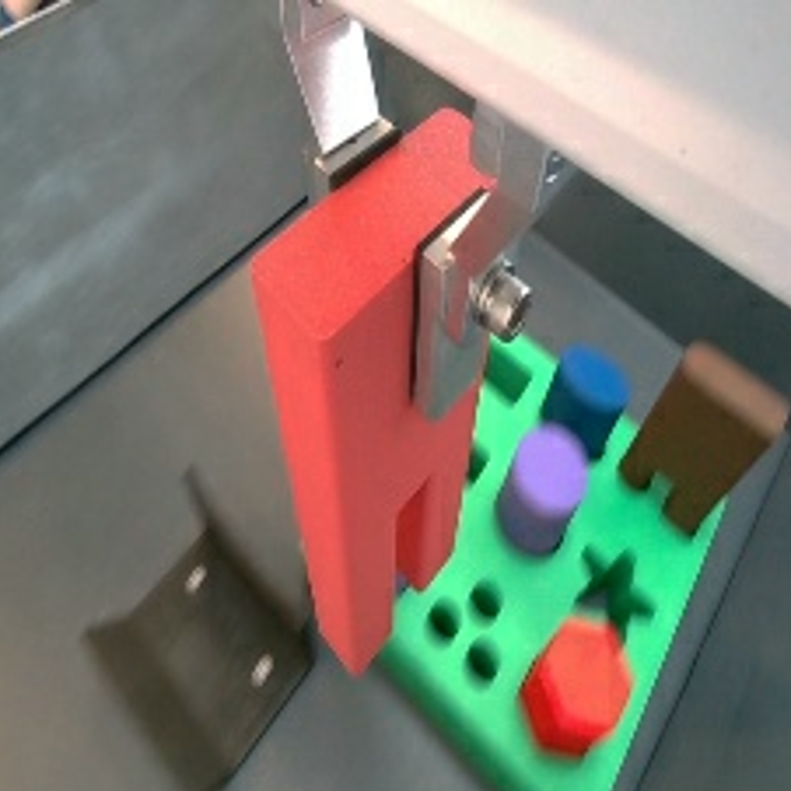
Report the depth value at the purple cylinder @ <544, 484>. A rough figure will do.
0.36 metres.
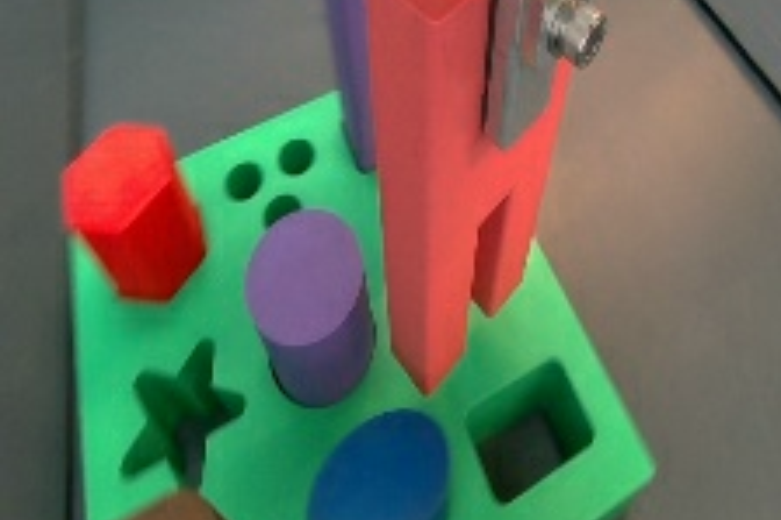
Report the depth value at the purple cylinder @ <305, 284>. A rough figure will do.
0.23 metres.
